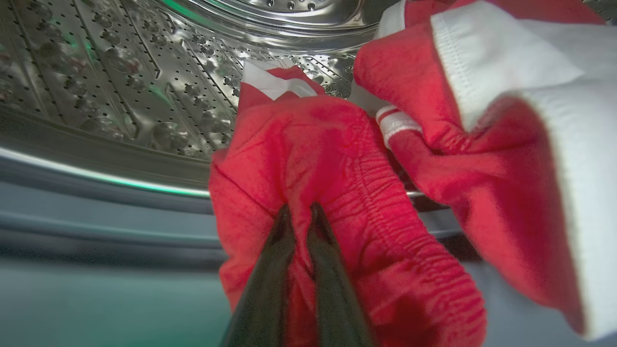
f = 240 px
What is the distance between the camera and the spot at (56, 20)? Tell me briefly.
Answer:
18.8 cm from the camera.
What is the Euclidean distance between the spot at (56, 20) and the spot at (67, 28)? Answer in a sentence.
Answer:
I'd say 1.0 cm.
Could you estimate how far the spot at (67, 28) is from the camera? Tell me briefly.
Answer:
Looks like 19.3 cm.
